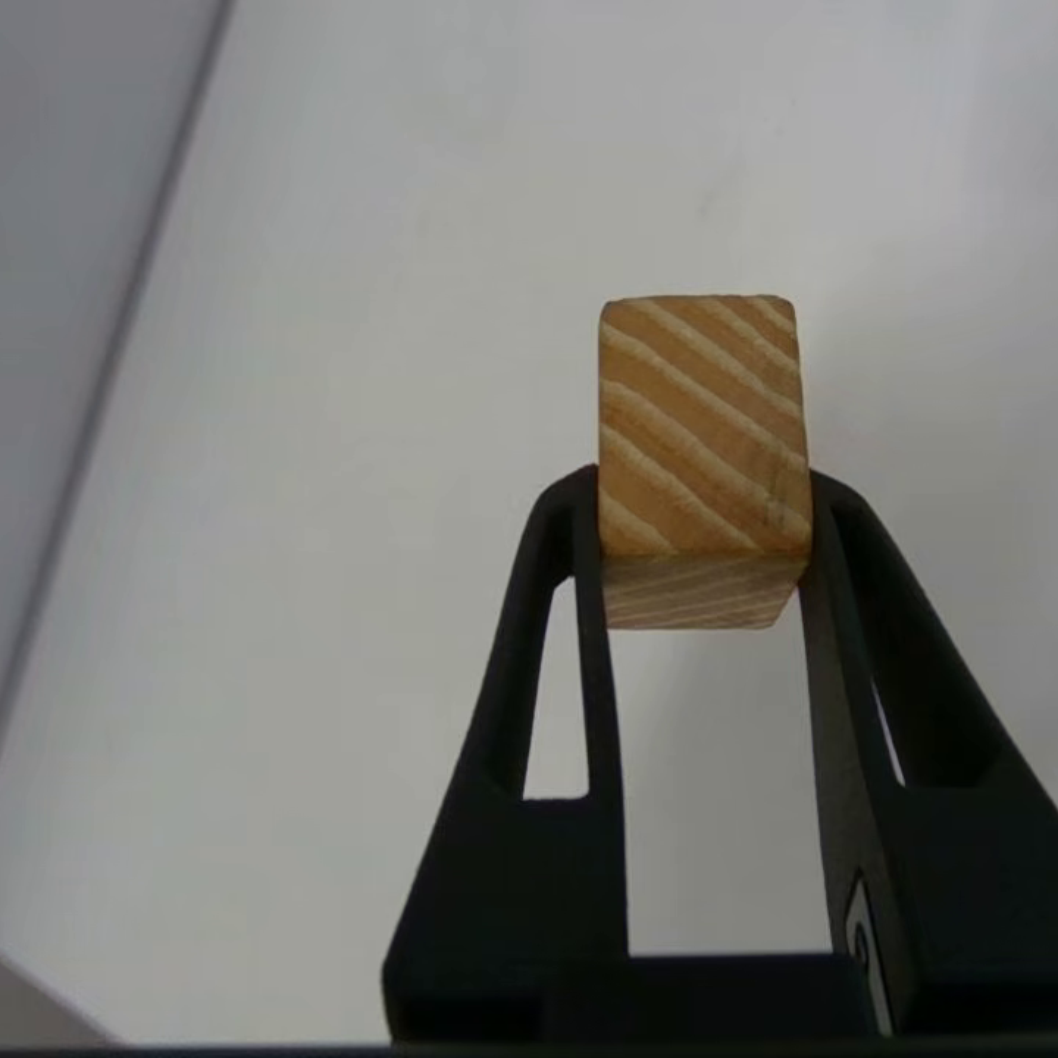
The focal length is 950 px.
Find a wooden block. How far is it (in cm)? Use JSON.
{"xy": [701, 459], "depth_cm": 11.3}
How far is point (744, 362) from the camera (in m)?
0.116
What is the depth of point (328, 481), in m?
0.290
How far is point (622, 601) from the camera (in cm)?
12.6
